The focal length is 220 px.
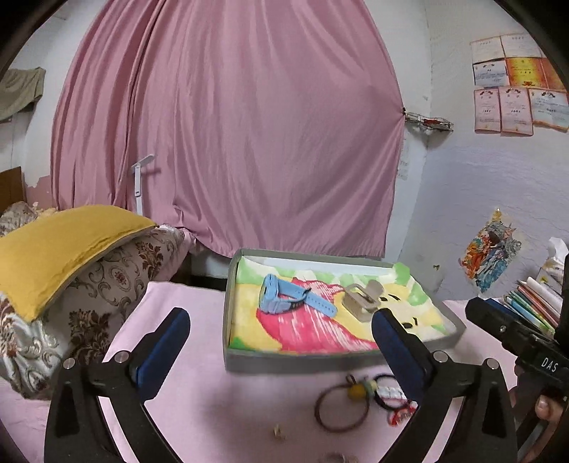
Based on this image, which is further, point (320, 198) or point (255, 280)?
point (320, 198)

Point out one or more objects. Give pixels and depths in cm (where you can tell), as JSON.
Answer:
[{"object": "blue watch", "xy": [285, 296]}, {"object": "pink curtain", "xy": [228, 125], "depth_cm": 100.4}, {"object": "brown hair tie", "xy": [338, 406]}, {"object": "small earring", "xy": [279, 433], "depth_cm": 13.2}, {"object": "grey tray", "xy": [292, 362], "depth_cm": 18.1}, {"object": "yellow pillow", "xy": [68, 246]}]

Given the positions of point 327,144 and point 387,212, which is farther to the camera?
point 387,212

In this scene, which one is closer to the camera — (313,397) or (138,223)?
(313,397)

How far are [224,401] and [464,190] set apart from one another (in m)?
1.295

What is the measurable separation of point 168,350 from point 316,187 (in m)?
1.175

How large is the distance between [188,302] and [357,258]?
0.336 metres

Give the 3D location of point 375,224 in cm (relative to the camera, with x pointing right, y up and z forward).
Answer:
(58.2, 14.1, 125.6)

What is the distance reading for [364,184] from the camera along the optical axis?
1.158 metres

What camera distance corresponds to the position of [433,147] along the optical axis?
3.403ft

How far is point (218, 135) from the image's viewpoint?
1.022 metres

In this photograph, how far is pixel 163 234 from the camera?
0.800 m

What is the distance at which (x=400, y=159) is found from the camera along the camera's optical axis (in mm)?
1124

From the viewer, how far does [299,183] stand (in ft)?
3.782

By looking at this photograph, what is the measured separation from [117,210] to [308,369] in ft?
2.522

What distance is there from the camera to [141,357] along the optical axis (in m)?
0.061

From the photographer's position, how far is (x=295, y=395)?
173 millimetres

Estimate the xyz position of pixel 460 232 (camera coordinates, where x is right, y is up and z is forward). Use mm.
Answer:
(939, 79, 858)
